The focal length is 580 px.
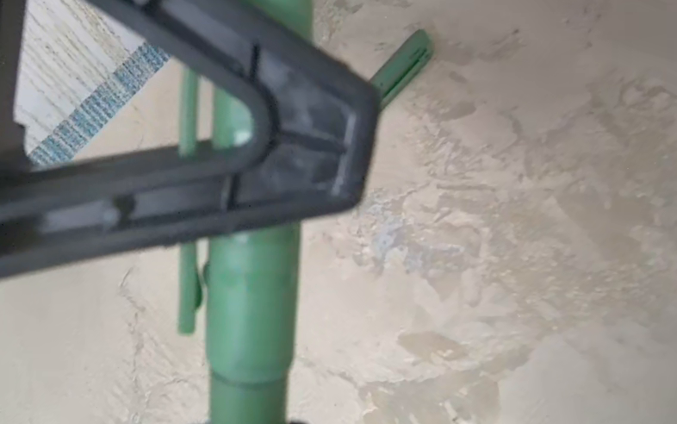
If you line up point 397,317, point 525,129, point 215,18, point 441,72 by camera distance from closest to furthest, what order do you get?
point 215,18 < point 397,317 < point 525,129 < point 441,72

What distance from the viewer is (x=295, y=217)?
7.3cm

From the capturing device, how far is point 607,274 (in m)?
0.260

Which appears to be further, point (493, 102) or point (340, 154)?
point (493, 102)

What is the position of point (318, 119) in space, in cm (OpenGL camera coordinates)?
(-0.3, 1.1, -7.1)

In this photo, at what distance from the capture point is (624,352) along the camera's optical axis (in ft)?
0.806

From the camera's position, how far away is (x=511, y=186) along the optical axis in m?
0.293

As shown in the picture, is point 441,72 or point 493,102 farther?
point 441,72

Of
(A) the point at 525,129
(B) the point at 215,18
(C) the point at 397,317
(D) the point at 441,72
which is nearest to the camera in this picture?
(B) the point at 215,18

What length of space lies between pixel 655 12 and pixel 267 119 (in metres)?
0.301

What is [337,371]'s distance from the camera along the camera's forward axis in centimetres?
28.1

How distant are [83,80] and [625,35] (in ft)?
1.355

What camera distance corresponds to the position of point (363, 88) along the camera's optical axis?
70 mm

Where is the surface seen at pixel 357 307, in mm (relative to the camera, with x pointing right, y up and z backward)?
(6, -41, -293)

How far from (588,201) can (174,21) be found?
0.246 metres

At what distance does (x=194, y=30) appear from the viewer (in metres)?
0.066

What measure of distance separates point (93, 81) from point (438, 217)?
0.351 meters

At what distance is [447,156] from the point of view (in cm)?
31.4

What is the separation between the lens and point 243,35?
65 millimetres

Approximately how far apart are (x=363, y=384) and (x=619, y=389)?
9.7 centimetres

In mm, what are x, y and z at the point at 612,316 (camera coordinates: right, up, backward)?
(103, -35, -252)

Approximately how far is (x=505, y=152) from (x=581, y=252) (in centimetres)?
5.9
